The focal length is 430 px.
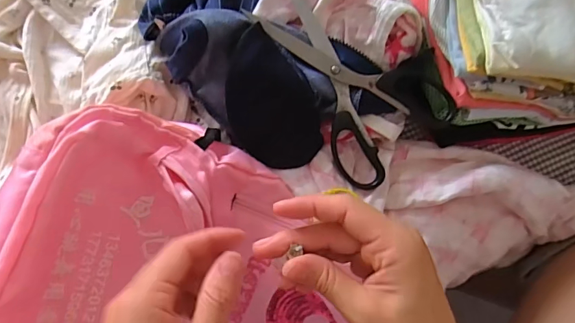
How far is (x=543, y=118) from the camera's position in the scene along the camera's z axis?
408 mm

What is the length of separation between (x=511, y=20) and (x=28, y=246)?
376mm

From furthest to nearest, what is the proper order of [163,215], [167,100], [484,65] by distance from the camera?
1. [167,100]
2. [163,215]
3. [484,65]

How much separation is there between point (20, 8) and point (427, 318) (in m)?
0.492

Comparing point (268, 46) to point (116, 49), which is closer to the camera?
point (268, 46)

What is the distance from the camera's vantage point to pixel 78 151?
0.302m

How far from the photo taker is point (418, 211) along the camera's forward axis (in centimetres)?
40.0

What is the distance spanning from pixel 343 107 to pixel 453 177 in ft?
0.386

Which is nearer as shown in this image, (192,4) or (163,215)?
(163,215)

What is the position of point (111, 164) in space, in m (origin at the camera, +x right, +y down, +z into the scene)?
(-0.139, 0.002, 0.333)

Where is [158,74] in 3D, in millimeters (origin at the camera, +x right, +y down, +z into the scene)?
(-125, -85, 406)

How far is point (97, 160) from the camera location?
1.064ft

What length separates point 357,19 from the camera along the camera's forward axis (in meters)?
0.381

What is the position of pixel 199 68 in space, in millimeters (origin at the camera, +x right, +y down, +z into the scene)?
(-78, -83, 373)

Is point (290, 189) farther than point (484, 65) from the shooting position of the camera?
Yes

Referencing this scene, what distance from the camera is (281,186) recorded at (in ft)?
1.252

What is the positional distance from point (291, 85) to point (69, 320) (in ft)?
0.842

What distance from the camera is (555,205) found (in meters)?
0.398

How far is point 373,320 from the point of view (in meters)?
0.260

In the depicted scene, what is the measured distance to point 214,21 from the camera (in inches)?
13.95

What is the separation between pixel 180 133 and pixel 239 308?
16.0cm

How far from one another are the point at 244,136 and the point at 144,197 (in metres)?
0.099

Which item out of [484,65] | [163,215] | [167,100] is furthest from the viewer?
[167,100]
